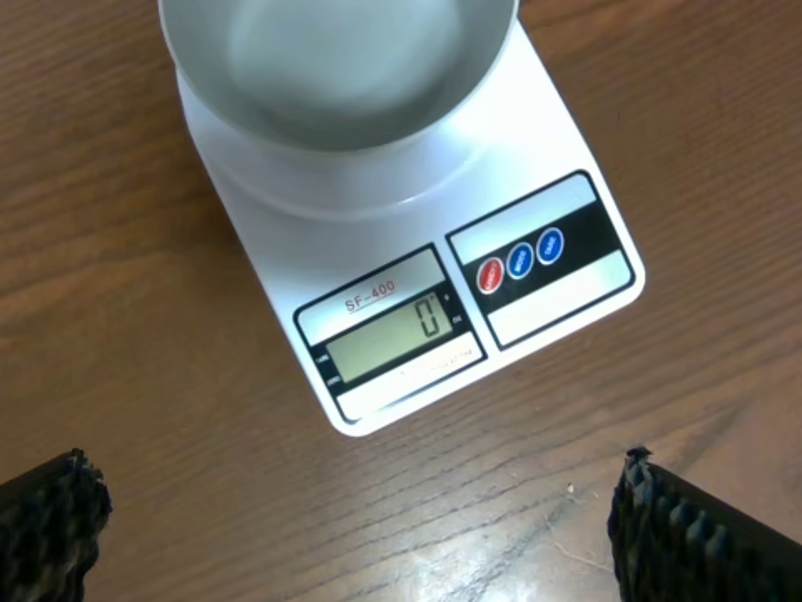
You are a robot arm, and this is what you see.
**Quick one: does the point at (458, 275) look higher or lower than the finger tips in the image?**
higher

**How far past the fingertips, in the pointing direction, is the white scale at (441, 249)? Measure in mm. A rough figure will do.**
147 mm

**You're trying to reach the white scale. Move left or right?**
right

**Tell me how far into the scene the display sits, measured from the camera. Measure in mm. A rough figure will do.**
232 mm

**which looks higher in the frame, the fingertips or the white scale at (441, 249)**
the white scale at (441, 249)

